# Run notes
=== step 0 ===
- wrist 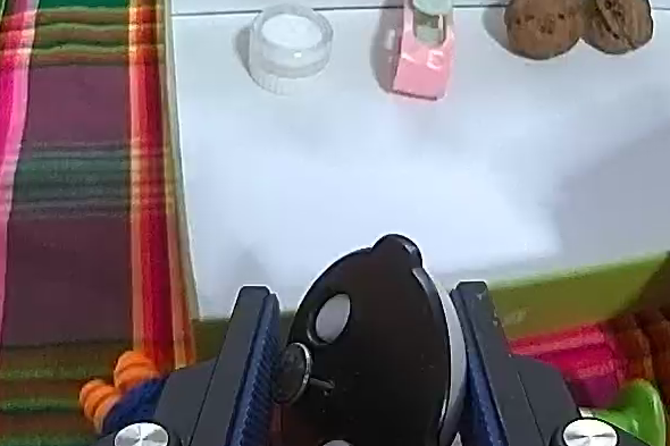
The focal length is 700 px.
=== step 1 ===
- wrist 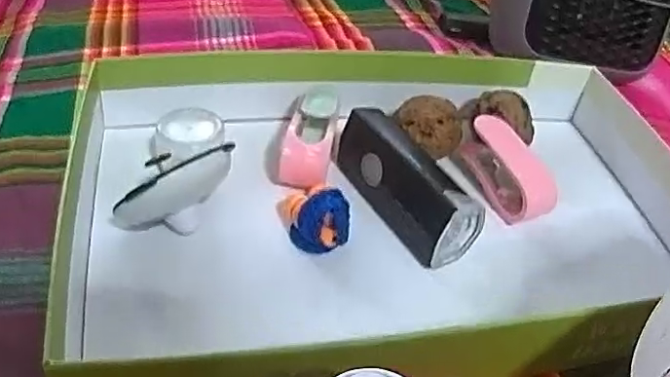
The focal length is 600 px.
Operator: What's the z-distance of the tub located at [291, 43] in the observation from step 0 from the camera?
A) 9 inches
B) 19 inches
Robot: A
